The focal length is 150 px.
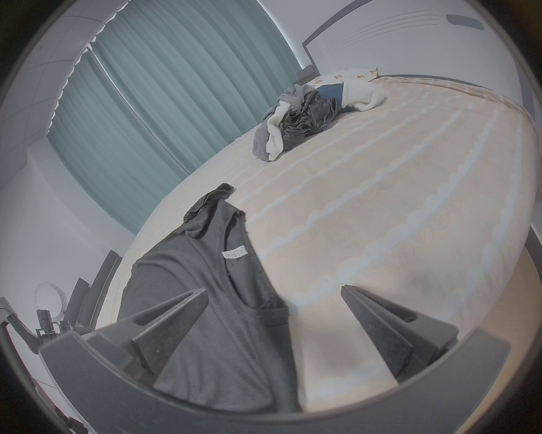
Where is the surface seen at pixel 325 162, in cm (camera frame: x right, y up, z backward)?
(9.6, 9.7, -24.1)

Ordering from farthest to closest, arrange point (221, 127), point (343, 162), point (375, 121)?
point (221, 127)
point (375, 121)
point (343, 162)

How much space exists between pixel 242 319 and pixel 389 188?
0.706ft

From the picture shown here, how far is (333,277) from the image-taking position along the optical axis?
118mm

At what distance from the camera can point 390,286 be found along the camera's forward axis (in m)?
0.086

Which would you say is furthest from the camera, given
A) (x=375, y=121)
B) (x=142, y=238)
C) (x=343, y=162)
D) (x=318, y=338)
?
(x=142, y=238)

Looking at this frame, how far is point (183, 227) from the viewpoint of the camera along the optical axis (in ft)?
1.174

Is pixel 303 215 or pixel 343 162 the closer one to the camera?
pixel 303 215

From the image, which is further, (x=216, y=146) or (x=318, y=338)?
(x=216, y=146)

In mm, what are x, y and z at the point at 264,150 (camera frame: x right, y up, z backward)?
(-16, 171, -354)

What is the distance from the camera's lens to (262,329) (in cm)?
11.2

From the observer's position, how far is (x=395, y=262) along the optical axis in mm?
95

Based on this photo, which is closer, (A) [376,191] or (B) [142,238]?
(A) [376,191]

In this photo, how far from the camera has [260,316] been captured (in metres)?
0.120

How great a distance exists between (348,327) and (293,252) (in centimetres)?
9.2

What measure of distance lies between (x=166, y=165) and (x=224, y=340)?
1966 mm

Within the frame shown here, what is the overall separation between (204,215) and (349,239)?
295 mm

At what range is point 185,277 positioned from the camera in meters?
0.227

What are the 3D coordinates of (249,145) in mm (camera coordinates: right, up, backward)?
(-103, 335, -646)

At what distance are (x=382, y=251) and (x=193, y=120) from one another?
1800 mm

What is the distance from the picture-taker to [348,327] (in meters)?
0.086

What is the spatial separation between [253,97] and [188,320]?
1743 millimetres

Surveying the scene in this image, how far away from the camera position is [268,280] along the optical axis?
151mm
